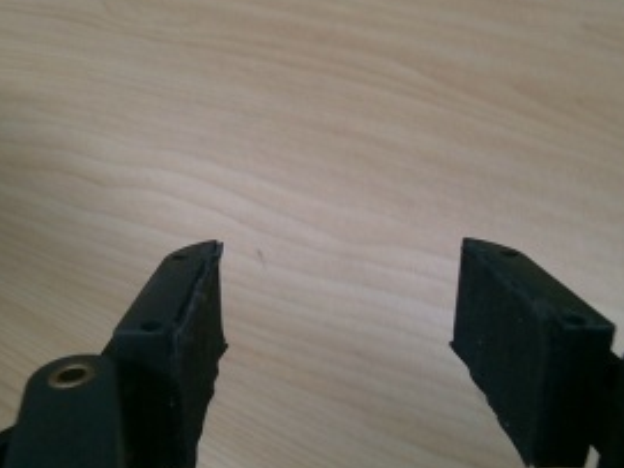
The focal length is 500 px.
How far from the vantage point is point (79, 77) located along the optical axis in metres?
0.296

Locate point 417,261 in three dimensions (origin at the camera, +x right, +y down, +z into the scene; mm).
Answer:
(45, 12, 213)

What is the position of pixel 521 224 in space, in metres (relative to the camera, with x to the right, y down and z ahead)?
(0.090, -0.004, 0.217)

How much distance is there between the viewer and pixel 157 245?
23.0 centimetres

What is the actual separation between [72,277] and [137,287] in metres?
0.033

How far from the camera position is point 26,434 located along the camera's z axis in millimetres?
57

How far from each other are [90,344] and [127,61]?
0.176 meters

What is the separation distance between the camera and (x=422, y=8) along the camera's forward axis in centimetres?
29.5

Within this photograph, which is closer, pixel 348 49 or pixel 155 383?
pixel 155 383

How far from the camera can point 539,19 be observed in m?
0.279

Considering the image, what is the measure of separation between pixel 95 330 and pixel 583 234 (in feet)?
0.693

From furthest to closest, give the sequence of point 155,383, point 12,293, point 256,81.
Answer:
point 256,81 > point 12,293 > point 155,383

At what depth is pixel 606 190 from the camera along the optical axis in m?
0.221

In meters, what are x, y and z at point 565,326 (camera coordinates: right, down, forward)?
(0.035, 0.013, 0.070)

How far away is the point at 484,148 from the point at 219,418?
0.169 m

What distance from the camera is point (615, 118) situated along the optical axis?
9.45 inches

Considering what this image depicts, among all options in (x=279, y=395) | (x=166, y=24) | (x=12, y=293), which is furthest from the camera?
(x=166, y=24)

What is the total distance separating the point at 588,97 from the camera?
0.248m

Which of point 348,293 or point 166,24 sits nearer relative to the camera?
point 348,293

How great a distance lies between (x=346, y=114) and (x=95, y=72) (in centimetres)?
15.6

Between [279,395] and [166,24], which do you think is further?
[166,24]

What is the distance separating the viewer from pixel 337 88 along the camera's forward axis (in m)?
0.269

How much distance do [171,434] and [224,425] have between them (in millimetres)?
125
